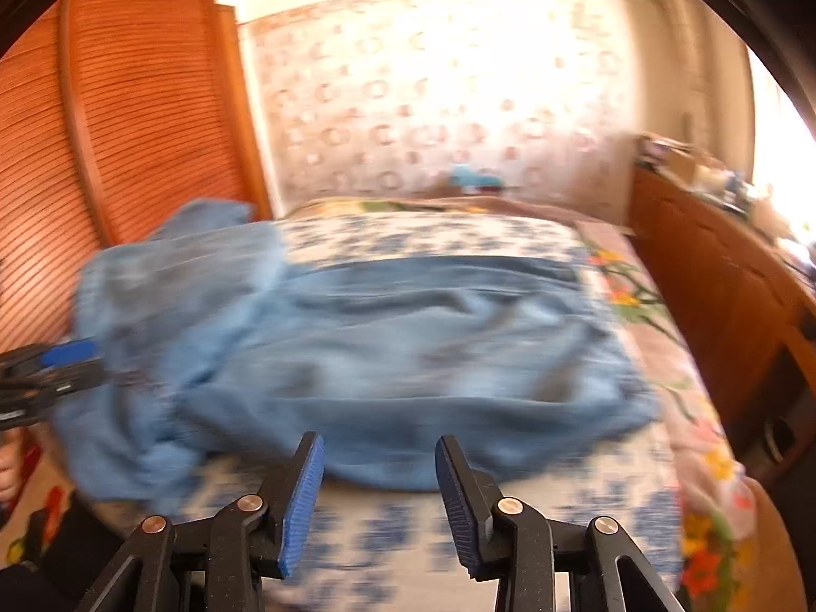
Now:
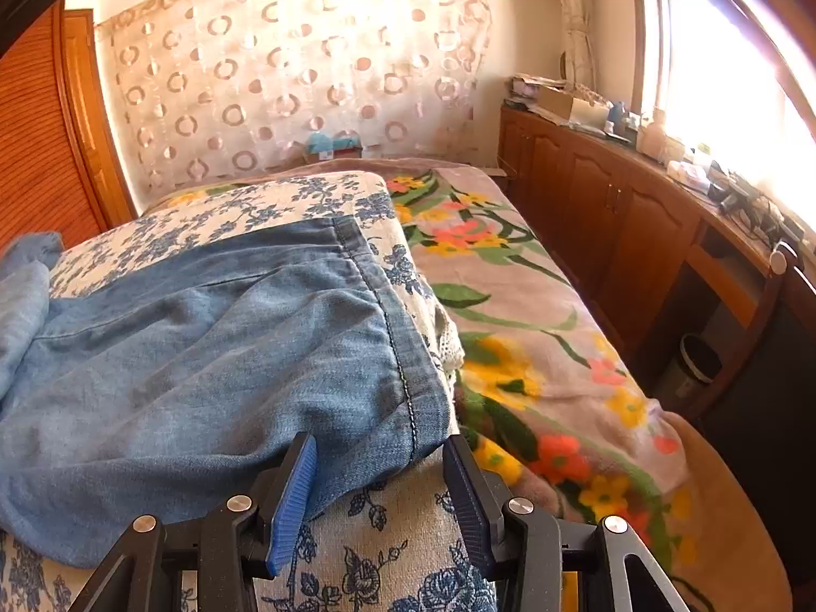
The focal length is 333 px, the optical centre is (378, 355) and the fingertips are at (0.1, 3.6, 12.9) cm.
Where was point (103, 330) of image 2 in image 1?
[369, 300]
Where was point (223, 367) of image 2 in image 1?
[518, 350]
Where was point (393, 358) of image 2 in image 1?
[629, 368]
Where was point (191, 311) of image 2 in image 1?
[470, 306]
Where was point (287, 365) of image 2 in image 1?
[565, 359]
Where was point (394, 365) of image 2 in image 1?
[630, 371]
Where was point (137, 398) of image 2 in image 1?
[430, 359]
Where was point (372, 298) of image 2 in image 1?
[609, 328]
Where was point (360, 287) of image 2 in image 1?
[599, 319]
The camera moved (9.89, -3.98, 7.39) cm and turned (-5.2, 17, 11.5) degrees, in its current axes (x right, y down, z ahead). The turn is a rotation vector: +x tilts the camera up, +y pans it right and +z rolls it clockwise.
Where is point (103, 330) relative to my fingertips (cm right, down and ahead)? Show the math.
In image 1: (369, 300)
Lens distortion: too large to triangulate
Depth by eye ≈ 17.9 cm
Right of the camera ≈ -19.9 cm
Down from the camera ≈ -1.8 cm
From the fingertips = (right, down, depth) - fingertips = (-19.9, -1.8, 17.9) - (0.1, 3.6, 12.9) = (-20.0, -5.4, 5.0) cm
Between the fingers? no
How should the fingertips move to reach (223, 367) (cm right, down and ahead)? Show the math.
In image 1: (518, 350)
Lens distortion: too large to triangulate
Depth by eye ≈ 14.3 cm
Right of the camera ≈ -7.2 cm
Down from the camera ≈ 0.5 cm
From the fingertips = (right, down, depth) - fingertips = (-7.2, 0.5, 14.3) - (0.1, 3.6, 12.9) = (-7.3, -3.1, 1.4) cm
Between the fingers? no
